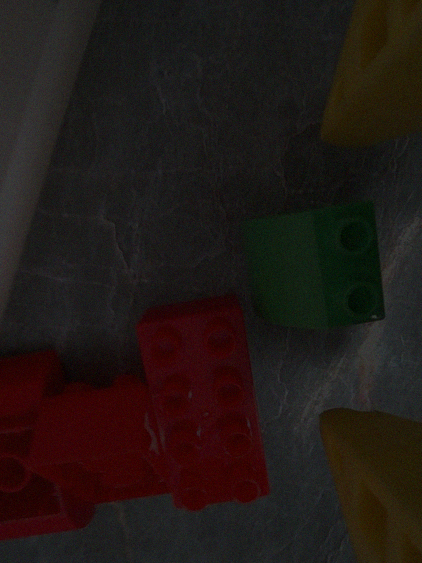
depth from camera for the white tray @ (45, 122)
It's 8.2 centimetres away.
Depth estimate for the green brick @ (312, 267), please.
It's roughly 8.8 centimetres from the lens.
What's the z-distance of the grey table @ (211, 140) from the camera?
Approximately 11.0 centimetres.
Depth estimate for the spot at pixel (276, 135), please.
The camera is 10.9 centimetres from the spot at pixel (276, 135).
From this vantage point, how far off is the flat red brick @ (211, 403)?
10.3 centimetres, roughly.
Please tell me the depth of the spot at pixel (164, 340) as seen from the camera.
10.2 centimetres, roughly.
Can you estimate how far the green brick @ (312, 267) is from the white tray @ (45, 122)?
Roughly 7.5 centimetres in a straight line.
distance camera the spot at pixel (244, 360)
It's roughly 10.2 centimetres from the lens.
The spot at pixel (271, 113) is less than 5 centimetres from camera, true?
No.
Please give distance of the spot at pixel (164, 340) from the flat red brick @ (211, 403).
approx 2.4 centimetres
